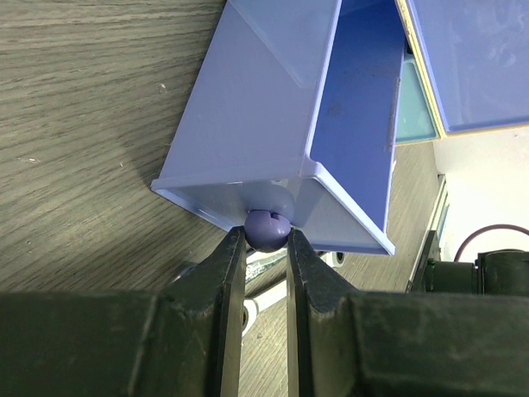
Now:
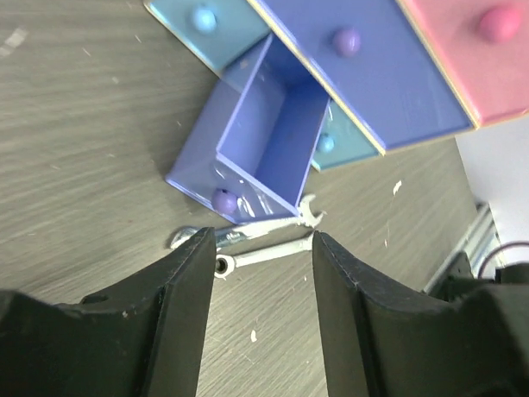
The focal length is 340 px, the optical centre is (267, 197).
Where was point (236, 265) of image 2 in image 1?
[258, 310]
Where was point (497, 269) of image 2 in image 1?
[480, 254]
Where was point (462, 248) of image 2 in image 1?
[431, 227]
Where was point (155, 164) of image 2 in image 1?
[134, 165]
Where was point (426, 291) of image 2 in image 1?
[411, 279]
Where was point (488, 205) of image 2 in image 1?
[444, 177]
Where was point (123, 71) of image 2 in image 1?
out of view
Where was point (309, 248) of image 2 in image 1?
[331, 261]
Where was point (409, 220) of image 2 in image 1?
[401, 204]
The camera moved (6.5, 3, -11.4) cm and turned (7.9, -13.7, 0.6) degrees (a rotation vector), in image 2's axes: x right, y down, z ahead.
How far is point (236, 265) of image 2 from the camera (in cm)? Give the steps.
Same point in image 1: (258, 310)
Lens distortion: small
With the camera's turn undone = (258, 310) rotated by (-7.9, 13.7, -0.6) degrees = (344, 368)
Shift in x = 344 - 236 = 108 px
Pixels from centre = 344 - 267 = 77 px
Depth = (focal length × move right - pixels from centre × move ahead) / shift = (340 × 6.5 - 77 × (-11.4)) / 108 = (2210 - (-877.8)) / 108 = 3087.8 / 108 = 28.6 cm
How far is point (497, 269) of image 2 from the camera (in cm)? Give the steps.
Same point in image 1: (480, 254)
Lens distortion: small
With the camera's turn undone = (480, 254) rotated by (-7.9, 13.7, -0.6) degrees = (630, 319)
Shift in x = 630 - 497 = 133 px
Pixels from centre = 630 - 267 = 363 px
Depth = (focal length × move right - pixels from centre × move ahead) / shift = (340 × 6.5 - 363 × (-11.4)) / 133 = (2210 - (-4138.2)) / 133 = 6348.2 / 133 = 47.7 cm
